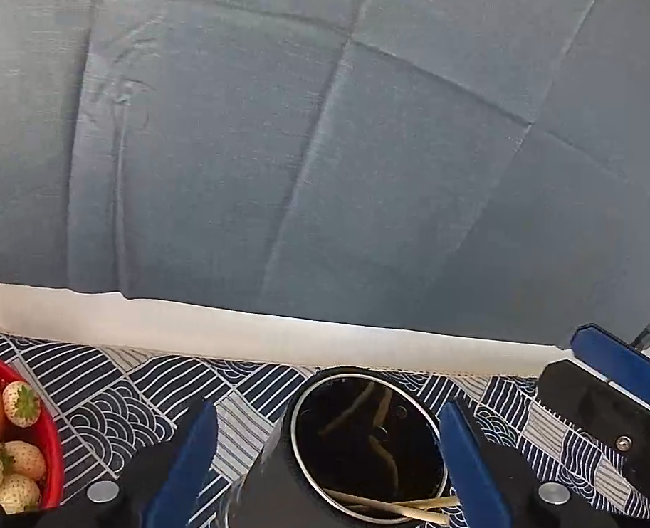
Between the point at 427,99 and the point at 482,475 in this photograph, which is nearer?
the point at 482,475

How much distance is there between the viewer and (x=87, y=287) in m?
0.41

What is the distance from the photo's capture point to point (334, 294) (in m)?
0.49

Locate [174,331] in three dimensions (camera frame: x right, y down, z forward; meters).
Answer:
(-0.161, 0.070, 0.445)

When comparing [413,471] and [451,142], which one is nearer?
[413,471]

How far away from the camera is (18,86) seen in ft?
0.89

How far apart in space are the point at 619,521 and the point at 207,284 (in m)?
0.43

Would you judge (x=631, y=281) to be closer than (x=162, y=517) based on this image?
No

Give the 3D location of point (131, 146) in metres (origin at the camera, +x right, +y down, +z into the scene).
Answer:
(-0.160, -0.100, 0.331)

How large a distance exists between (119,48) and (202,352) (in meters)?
0.31

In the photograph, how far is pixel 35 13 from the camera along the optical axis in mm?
238

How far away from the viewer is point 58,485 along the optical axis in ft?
0.71

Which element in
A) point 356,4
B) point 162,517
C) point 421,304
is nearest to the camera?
point 162,517

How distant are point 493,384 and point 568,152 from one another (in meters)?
0.32

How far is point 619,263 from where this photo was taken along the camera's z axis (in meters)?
0.57

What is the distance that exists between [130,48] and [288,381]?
0.34 meters

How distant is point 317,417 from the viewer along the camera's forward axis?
264 millimetres

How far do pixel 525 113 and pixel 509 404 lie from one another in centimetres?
37.3

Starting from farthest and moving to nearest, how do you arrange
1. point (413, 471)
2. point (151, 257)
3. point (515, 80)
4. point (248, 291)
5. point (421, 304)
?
1. point (421, 304)
2. point (248, 291)
3. point (151, 257)
4. point (515, 80)
5. point (413, 471)

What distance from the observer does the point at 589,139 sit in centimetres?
41.1

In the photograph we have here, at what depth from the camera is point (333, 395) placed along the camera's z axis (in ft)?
0.86

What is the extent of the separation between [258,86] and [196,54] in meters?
0.06

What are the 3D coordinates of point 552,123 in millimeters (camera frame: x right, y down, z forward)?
(231, -147, 390)
